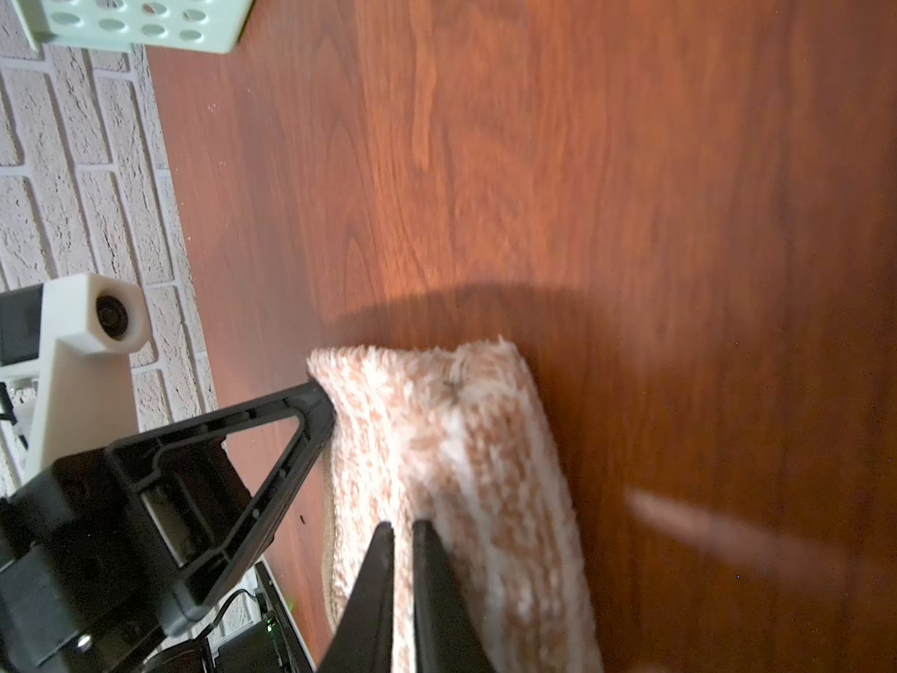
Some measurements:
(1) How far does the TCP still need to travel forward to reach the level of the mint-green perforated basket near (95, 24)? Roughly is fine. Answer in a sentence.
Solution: The approach depth from the fingertips to the mint-green perforated basket is about 5 inches.
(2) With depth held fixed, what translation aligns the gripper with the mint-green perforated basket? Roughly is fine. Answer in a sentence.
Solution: Centering the claw on the mint-green perforated basket means moving it 5 inches left and 5 inches up.
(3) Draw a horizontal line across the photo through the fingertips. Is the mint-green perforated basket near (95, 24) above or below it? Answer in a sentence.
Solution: The mint-green perforated basket near (95, 24) appears above the fingertips in the photo.
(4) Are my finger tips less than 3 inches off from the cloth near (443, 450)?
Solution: yep
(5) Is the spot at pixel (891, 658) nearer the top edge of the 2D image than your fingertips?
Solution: Nope.
